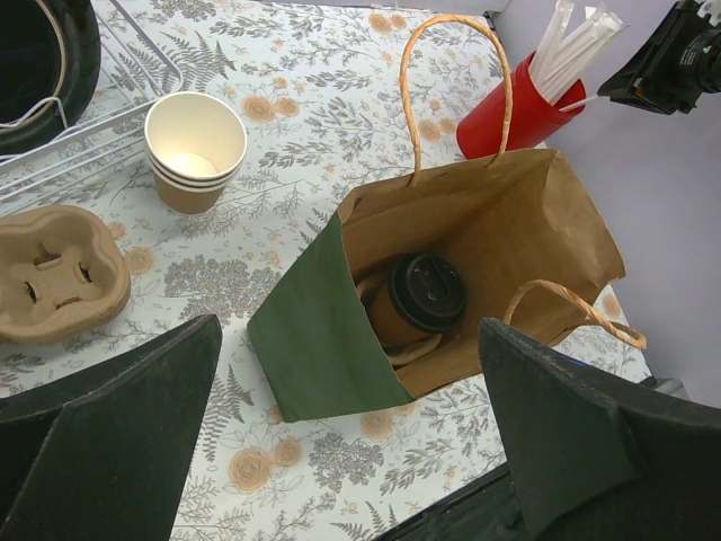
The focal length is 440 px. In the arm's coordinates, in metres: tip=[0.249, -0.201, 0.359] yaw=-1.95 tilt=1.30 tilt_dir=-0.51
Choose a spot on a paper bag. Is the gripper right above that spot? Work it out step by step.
Paper bag: at (512, 219)
Spot straight below the gripper: (207, 412)
Offset right in the picture ≈ 0.212 m
Offset up in the picture ≈ 0.156 m
Picture right, in the arm's axes = (cos(yaw), sin(yaw)) = (cos(-1.95), sin(-1.95)) = (-0.370, -0.929)
Picture up, in the arm's axes = (-sin(yaw), cos(yaw)) = (0.929, -0.370)
Move = offset right · picture right + offset up · picture up = 0.212 · (-0.370, -0.929) + 0.156 · (0.929, -0.370) = (0.066, -0.255) m
Goal = tip + move = (0.249, -0.201) + (0.066, -0.255) = (0.315, -0.456) m
Length of the move = √(0.066² + (-0.255)²) = 0.263 m
Lined up (within 0.02 m)? 0.263 ≥ 0.02, so no
